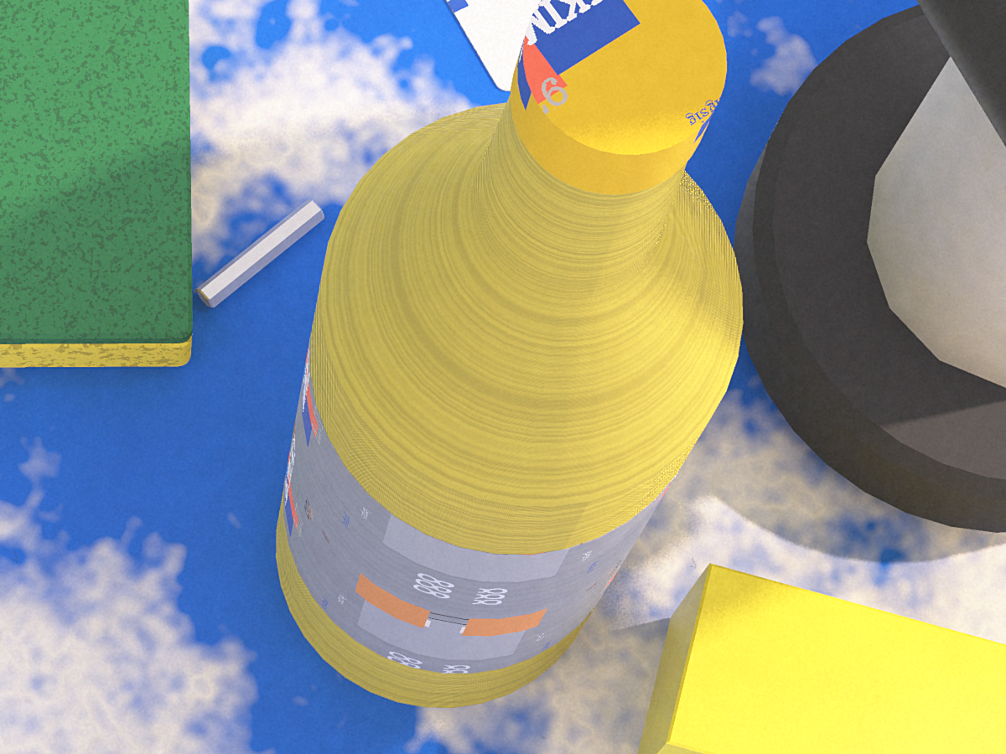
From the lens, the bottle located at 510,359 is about 0.55m away.
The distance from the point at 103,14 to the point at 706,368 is 0.24m.
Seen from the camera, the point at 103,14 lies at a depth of 0.77m.
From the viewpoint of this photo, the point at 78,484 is 0.77m away.
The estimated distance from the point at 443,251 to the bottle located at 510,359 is 0.02m.
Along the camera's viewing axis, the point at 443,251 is 0.55m out.
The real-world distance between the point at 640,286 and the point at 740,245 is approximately 0.24m.
